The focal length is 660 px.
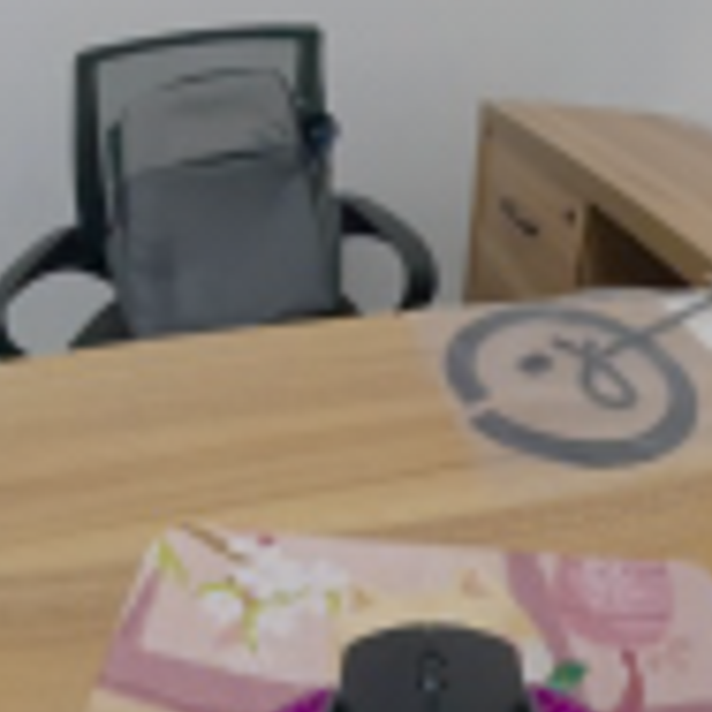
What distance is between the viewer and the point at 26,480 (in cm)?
31.3

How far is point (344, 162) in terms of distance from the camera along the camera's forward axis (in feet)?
4.99

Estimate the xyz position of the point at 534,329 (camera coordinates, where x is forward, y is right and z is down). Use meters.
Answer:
(0.436, 0.119, -0.019)

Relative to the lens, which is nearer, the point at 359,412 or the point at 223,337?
the point at 359,412

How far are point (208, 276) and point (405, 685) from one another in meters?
0.82

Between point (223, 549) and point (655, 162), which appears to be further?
point (655, 162)

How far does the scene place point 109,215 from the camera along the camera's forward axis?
0.99 m

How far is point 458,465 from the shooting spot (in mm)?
324

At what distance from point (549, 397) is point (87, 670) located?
282 mm

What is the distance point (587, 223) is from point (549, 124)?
0.27 metres

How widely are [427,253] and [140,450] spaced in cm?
63.0

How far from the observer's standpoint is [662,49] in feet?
4.14

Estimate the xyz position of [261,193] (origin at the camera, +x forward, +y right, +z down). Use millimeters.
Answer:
(924, -138, -234)

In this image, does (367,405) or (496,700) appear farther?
(367,405)

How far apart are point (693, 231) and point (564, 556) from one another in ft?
1.65

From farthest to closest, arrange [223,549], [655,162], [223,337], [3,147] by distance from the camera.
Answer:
[3,147], [655,162], [223,337], [223,549]

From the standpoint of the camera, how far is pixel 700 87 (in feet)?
3.84

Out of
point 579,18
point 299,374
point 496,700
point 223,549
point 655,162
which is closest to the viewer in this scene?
point 496,700

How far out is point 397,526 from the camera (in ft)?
0.95

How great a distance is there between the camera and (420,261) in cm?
89.0

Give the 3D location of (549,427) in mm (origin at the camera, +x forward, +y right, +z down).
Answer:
(348, 104, 38)

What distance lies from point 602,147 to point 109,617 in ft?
2.99

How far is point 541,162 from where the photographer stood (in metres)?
0.94
